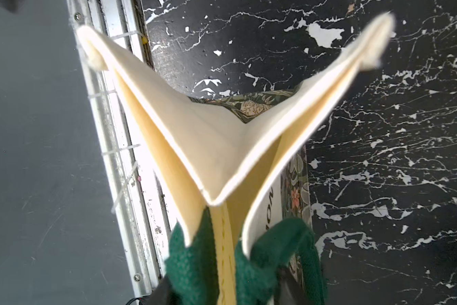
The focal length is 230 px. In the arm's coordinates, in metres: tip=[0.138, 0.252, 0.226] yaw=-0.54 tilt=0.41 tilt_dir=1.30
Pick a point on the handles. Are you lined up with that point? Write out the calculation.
Handles: at (194, 258)
Spot straight below the gripper: (229, 278)
Offset right in the image ≈ -0.008 m
Offset up in the image ≈ 0.020 m
Image right, in the arm's axes = (cos(yaw), sin(yaw)) = (cos(-0.54), sin(-0.54)) = (0.858, -0.514)
Image up, in the arm's axes = (-sin(yaw), cos(yaw)) = (0.514, 0.858)
Move = offset right × image right + offset up × image up = -0.008 × (0.858, -0.514) + 0.020 × (0.514, 0.858) = (0.003, 0.021) m
Goal = tip + move = (0.138, 0.252) + (0.003, 0.021) = (0.141, 0.273) m
Length of the move = √(0.003² + 0.021²) = 0.021 m
Lined up (within 0.02 m)? 0.021 ≥ 0.02, so no
